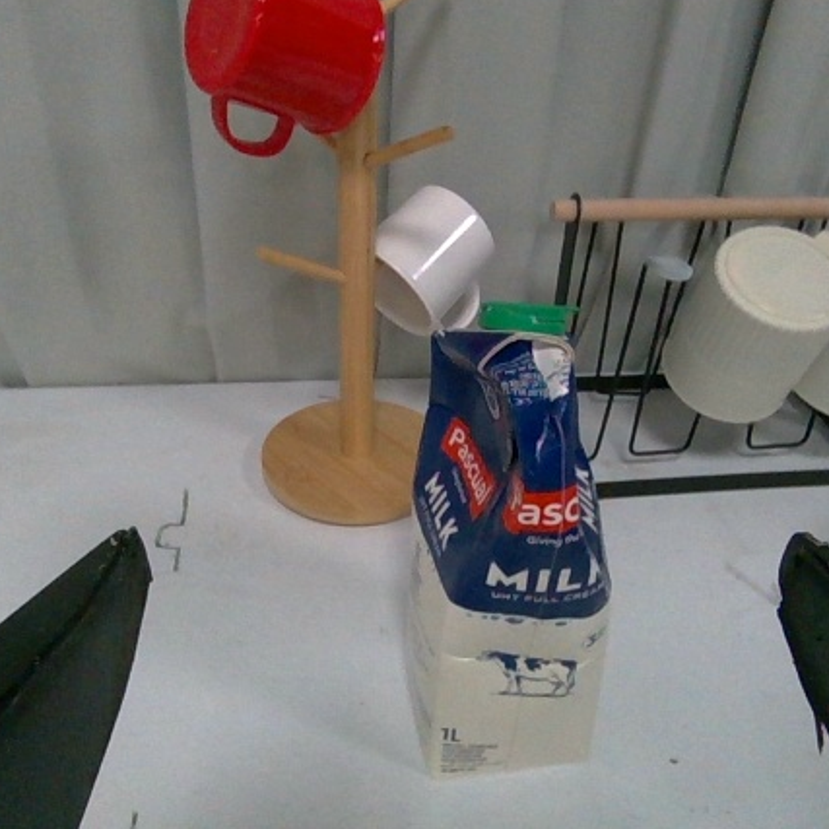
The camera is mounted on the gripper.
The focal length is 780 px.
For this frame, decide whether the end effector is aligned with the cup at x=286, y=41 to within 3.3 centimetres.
No

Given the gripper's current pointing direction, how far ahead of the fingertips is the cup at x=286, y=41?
The approach depth from the fingertips to the cup at x=286, y=41 is about 28.5 centimetres.

